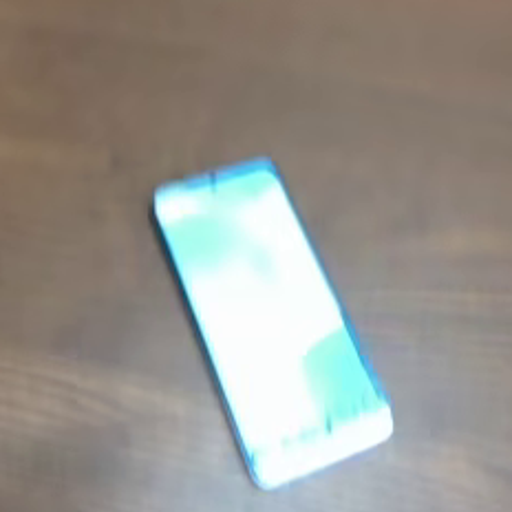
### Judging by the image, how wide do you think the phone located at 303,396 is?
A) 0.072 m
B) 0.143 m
A

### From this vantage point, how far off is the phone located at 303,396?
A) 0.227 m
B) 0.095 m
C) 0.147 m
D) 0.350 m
D

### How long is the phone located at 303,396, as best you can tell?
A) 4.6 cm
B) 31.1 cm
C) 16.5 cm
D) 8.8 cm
C

